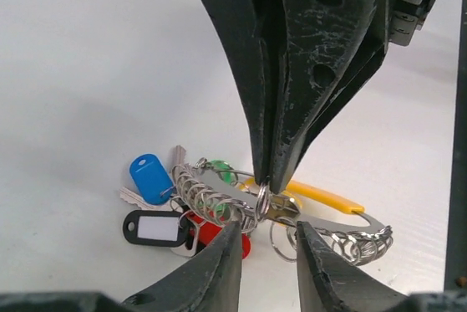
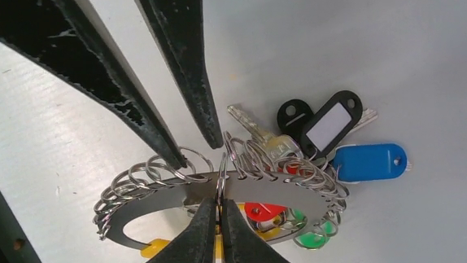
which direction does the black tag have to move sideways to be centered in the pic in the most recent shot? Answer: Left
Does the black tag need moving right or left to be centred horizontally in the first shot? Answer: Right
